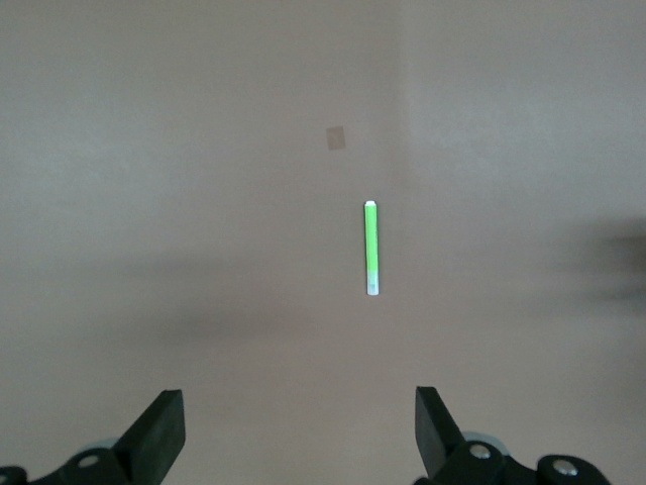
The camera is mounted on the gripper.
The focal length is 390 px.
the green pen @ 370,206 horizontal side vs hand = right
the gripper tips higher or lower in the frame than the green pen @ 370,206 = lower
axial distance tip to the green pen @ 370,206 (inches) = 15.1
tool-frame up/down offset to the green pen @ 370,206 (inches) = 3.3 up
